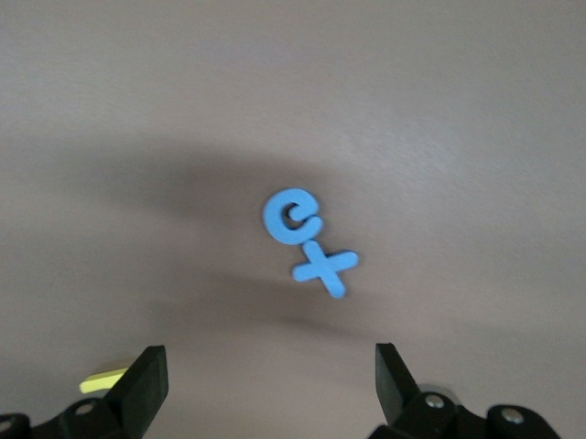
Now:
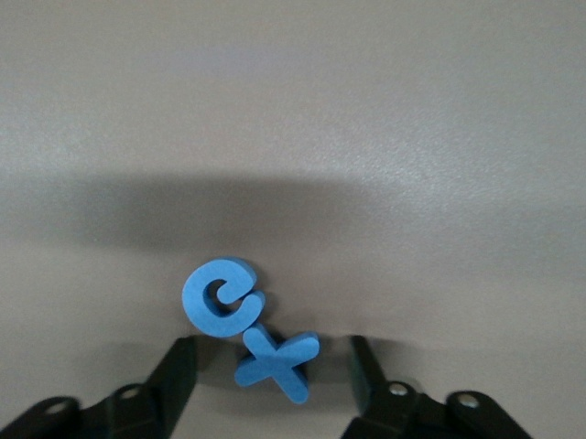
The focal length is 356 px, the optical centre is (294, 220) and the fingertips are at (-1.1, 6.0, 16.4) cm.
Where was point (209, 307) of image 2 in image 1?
[282, 222]
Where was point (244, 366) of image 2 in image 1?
[300, 267]
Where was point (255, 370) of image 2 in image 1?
[308, 271]
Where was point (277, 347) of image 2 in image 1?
[326, 257]
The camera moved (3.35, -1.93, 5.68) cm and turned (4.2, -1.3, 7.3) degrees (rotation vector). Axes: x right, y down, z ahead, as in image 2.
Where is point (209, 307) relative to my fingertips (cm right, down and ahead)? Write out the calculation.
In image 1: (282, 222)
Lens distortion: small
Corrected for the turn = (282, 222) rotated by (-4.2, 1.3, -7.3) degrees = (292, 249)
Disparity in x = 292 - 209 = 83 px
Pixels from centre = 292 - 294 = -2 px
Depth = (focal length * move right - pixels from centre * move ahead) / disparity = (356 * 3.35 - (-2) * 5.68) / 83 = (1192.6 - (-11.36)) / 83 = 1203.96 / 83 = 14.5 cm
Right of the camera = (x - centre x) * depth / focal length = (209 - 294) * 14.5 / 356 = -3.5 cm
Down from the camera = (y - centre y) * depth / focal length = (307 - 220) * 14.5 / 356 = 3.5 cm
From the fingertips = (right, down, depth) - fingertips = (-3.5, 3.5, 14.5) - (-1.1, 6.0, 16.4) = (-2.4, -2.5, -1.9) cm
Would the fingertips close on that exact spot? no
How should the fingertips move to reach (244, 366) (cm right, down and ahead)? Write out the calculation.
In image 1: (300, 267)
Lens distortion: small
Corrected for the turn = (300, 267) rotated by (-4.2, 1.3, -7.3) degrees = (316, 292)
Disparity in y = 292 - 366 = -74 px
Pixels from centre = 292 - 220 = 72 px
Depth = (focal length * move down - pixels from centre * move ahead) / disparity = (356 * (-1.93) - 72 * 5.68) / (-74) = (-687.08 - 408.96) / (-74) = -1096.04 / (-74) = 14.8 cm
Right of the camera = (x - centre x) * depth / focal length = (244 - 294) * 14.8 / 356 = -2.1 cm
Down from the camera = (y - centre y) * depth / focal length = (366 - 220) * 14.8 / 356 = 6.1 cm
From the fingertips = (right, down, depth) - fingertips = (-2.1, 6.1, 14.8) - (-1.1, 6.0, 16.4) = (-1.0, 0.1, -1.6) cm
Would the fingertips close on that exact spot? yes
